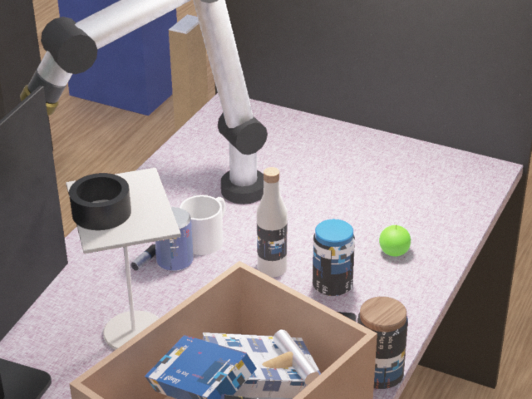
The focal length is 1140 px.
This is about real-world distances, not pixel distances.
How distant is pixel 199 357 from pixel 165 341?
0.142 metres

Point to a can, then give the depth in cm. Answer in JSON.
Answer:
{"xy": [177, 248], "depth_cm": 222.6}

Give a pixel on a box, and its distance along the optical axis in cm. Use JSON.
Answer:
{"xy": [200, 370], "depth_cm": 175.0}

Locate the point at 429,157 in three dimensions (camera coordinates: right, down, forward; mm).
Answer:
(373, -96, 2592)

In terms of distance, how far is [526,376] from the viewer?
2.999m

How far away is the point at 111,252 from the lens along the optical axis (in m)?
2.314

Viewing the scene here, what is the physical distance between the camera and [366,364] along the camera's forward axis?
186.9 cm

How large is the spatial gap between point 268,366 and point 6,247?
1.605ft

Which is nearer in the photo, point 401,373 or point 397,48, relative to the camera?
point 401,373

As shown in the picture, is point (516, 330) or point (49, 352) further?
point (516, 330)

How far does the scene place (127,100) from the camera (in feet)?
13.479

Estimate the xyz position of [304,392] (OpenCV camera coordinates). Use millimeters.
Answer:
(59, 297, 1745)

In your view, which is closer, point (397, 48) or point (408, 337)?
point (408, 337)

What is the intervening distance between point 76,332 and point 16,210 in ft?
1.008

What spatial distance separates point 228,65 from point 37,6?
110.87 inches

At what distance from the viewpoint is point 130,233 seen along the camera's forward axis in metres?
1.884

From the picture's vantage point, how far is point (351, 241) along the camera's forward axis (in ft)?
7.020

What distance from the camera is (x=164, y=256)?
2.241 meters

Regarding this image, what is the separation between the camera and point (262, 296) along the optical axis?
6.549 ft
